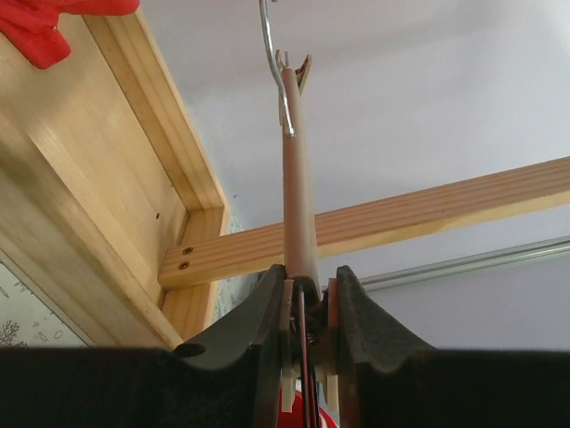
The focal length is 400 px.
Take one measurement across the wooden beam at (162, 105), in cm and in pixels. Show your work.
Physical span ≈ 4.9 cm
Edges: (138, 119), (180, 97)
Span in the image = √((180 - 138)² + (119 - 97)²) = 47 px
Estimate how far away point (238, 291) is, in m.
0.614
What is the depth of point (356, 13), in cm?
49.1
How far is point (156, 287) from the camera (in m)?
0.367
